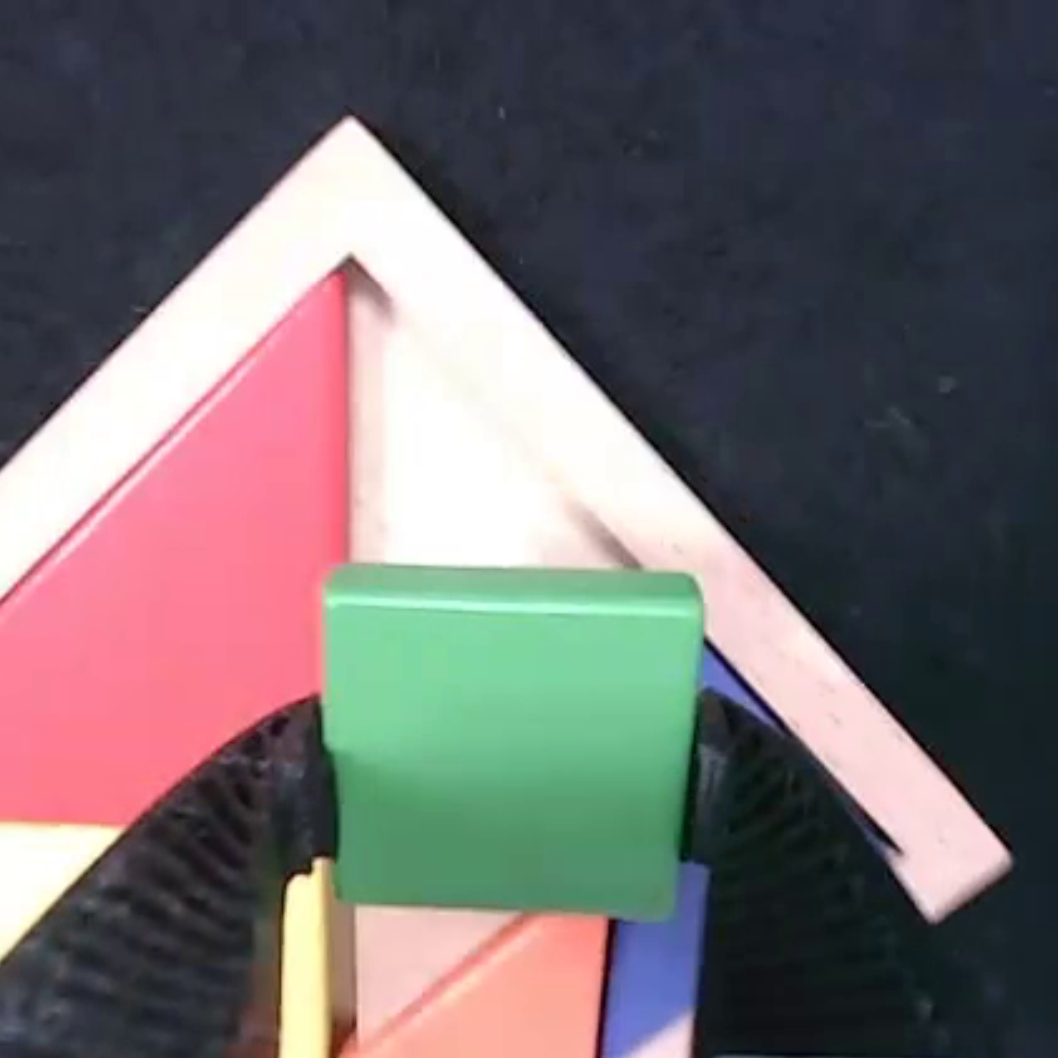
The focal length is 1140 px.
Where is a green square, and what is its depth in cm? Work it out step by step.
Location: (506, 704)
Edge pixels: (324, 738), (689, 746)
Span in the image = sqrt((689 - 324)^2 + (746 - 738)^2) = 365 px
Actual span: about 3.9 cm
Distance = focal length * actual span / span in the image = 1140 * 3.9 / 365 = 12.2 cm
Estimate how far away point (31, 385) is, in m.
0.137
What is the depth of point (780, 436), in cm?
14.1
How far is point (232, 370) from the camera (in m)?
0.134
